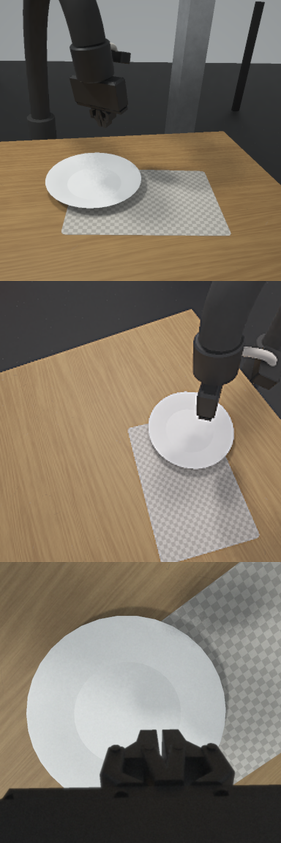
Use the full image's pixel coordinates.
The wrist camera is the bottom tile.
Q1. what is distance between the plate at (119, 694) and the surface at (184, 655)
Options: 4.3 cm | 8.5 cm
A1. 8.5 cm

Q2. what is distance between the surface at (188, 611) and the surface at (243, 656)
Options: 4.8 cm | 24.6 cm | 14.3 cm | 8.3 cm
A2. 8.3 cm

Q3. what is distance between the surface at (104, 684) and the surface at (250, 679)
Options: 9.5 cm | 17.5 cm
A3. 17.5 cm

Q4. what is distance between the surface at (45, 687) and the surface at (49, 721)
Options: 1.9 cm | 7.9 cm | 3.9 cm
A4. 3.9 cm

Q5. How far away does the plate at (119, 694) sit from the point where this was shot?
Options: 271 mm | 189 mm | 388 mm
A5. 271 mm

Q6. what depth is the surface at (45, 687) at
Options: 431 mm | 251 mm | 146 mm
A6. 251 mm

